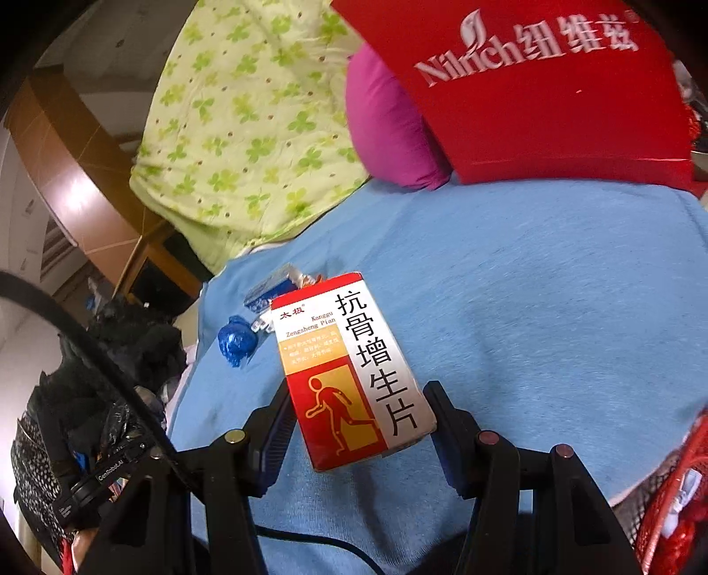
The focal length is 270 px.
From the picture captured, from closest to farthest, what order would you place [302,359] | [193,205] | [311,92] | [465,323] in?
1. [302,359]
2. [465,323]
3. [311,92]
4. [193,205]

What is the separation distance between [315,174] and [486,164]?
704mm

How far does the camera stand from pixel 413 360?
215 mm

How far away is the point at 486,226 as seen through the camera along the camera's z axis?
26.2 centimetres

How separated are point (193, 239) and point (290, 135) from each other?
629 millimetres

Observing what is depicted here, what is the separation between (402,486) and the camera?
15.3cm

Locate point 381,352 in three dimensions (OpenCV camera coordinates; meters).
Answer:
(0.009, 0.016, 0.104)

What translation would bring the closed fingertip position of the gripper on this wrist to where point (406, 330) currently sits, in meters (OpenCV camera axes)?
(0.042, -0.020, 0.110)

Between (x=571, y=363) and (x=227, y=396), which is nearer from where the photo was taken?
(x=571, y=363)

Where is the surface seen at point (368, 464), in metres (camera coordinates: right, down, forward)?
(0.008, 0.111, 0.176)

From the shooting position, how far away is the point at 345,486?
0.173 metres

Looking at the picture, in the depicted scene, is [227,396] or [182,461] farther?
[227,396]

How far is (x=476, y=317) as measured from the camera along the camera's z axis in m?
0.202

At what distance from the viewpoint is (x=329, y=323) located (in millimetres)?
114

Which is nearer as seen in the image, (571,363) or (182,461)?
(182,461)

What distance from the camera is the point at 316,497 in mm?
179

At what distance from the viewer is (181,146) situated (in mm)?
807

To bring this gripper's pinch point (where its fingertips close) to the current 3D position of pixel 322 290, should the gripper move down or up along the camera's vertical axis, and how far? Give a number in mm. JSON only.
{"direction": "up", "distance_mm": 47}

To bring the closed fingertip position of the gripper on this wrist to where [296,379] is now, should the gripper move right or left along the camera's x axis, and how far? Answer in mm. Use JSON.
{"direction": "left", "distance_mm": 24}

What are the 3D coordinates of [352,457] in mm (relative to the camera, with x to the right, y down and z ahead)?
(-2, 49, 82)

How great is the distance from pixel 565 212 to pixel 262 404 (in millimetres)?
407

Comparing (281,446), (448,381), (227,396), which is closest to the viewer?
(281,446)

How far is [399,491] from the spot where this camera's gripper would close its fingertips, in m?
0.089

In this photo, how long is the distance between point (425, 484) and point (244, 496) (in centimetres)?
13.3

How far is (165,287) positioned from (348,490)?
1216mm

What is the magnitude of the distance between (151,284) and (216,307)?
59.6 centimetres

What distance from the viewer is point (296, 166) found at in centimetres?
87.0
